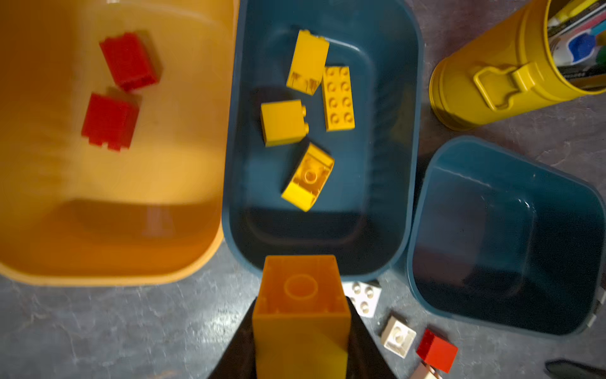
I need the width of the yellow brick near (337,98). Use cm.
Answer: 3.3 cm
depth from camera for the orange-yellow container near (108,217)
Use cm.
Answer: 20.3 cm
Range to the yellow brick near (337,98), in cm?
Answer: 23.6 cm
